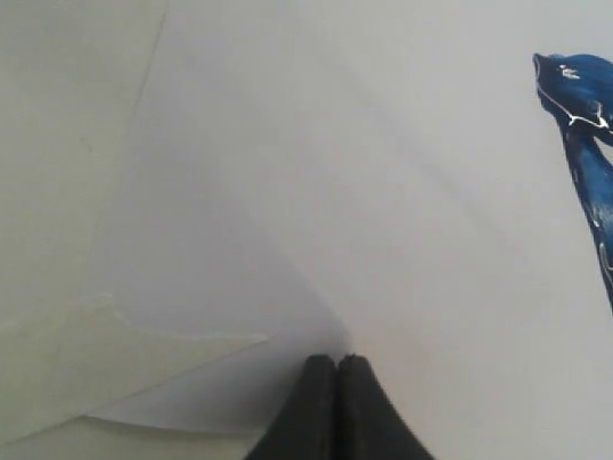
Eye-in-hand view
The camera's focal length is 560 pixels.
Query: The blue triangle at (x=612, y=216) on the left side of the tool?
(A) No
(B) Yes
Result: A
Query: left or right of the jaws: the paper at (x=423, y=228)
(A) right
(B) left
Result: A
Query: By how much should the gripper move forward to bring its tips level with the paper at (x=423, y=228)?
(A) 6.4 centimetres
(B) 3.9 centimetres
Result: B
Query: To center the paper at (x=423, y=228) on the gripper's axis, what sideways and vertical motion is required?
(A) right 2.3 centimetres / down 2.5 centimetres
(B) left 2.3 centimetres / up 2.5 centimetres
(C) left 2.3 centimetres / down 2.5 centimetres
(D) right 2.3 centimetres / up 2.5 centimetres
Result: D
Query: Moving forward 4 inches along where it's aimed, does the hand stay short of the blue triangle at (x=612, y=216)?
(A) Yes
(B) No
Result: B
